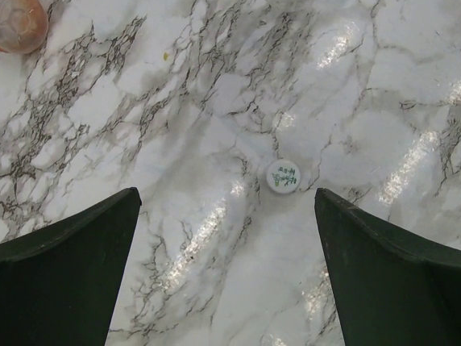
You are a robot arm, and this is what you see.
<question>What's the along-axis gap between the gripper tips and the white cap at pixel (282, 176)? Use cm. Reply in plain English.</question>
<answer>The approach depth from the fingertips to the white cap at pixel (282, 176) is about 7.7 centimeters.</answer>
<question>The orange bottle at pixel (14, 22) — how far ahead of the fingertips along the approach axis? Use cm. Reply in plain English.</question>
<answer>Counting only the direction the gripper points, the orange bottle at pixel (14, 22) is ahead of the jaw tips by 19.8 centimeters.</answer>
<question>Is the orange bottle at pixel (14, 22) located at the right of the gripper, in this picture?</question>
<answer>No.</answer>
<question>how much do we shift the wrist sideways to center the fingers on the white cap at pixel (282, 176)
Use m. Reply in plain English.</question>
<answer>I need to move sideways to line up with the white cap at pixel (282, 176), and the move is 0.043 meters to the right.</answer>
